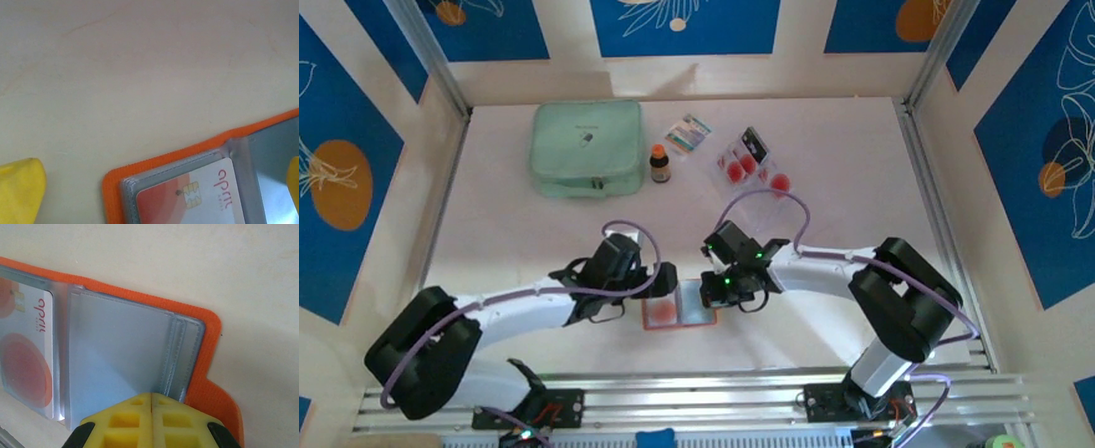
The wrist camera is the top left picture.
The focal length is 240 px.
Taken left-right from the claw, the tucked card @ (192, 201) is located 1.4 cm right.
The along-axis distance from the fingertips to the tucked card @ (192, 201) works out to 1.4 cm.
